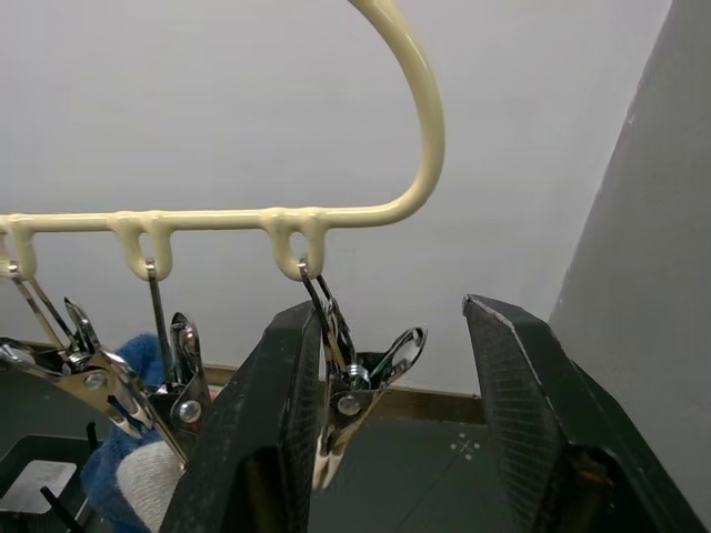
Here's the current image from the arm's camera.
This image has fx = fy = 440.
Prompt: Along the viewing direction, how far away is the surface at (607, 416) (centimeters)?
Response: around 6.3 centimeters

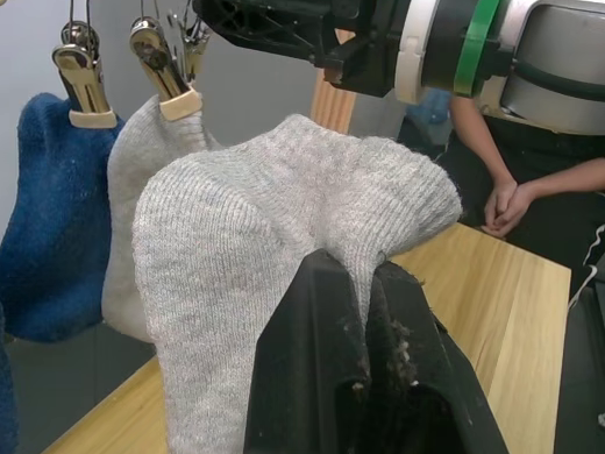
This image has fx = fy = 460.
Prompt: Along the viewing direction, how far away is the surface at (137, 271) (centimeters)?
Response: around 9.8 centimeters

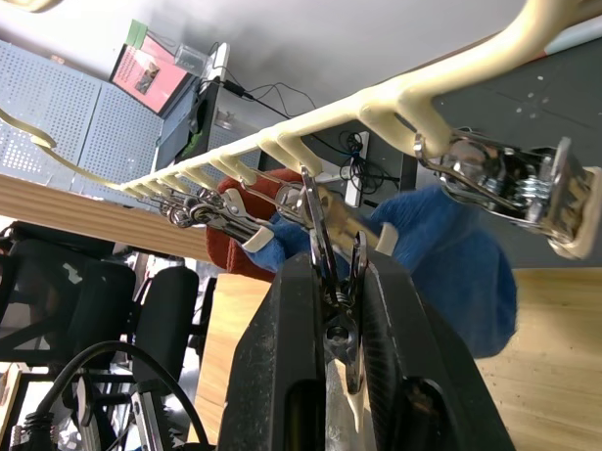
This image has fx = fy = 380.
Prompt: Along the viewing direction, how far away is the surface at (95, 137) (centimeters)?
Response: around 153.9 centimeters

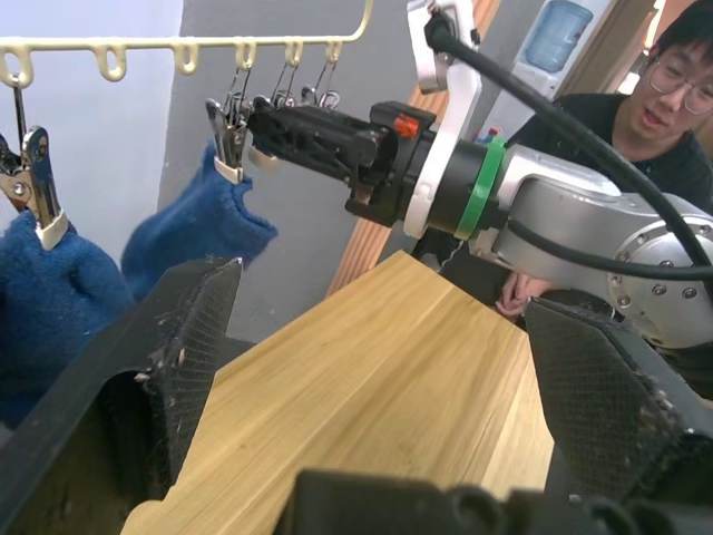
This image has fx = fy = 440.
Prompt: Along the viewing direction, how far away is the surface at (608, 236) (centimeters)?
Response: around 20.0 centimeters

